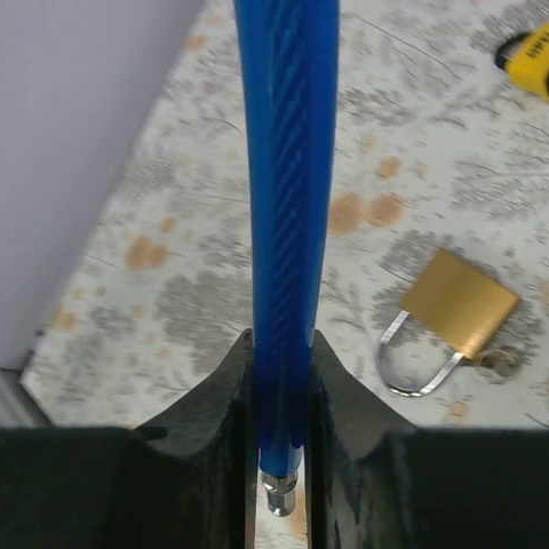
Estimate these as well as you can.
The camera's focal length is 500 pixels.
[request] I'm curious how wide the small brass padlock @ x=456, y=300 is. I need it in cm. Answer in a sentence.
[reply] Measured across, the small brass padlock @ x=456, y=300 comes to 6.1 cm.
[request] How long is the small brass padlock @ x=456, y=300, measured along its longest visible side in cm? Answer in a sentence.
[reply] Based on the photo, the length of the small brass padlock @ x=456, y=300 is estimated at 10.1 cm.
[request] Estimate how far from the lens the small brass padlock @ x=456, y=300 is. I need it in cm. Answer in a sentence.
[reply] In camera coordinates, the small brass padlock @ x=456, y=300 has a depth of 32.6 cm.
